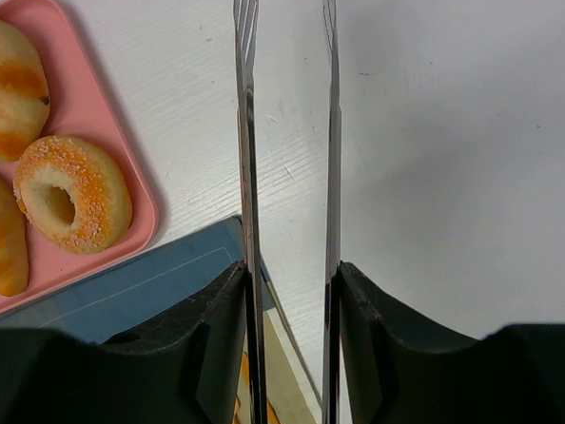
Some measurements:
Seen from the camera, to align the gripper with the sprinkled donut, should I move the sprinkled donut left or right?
right
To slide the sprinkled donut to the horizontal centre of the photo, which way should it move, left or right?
right
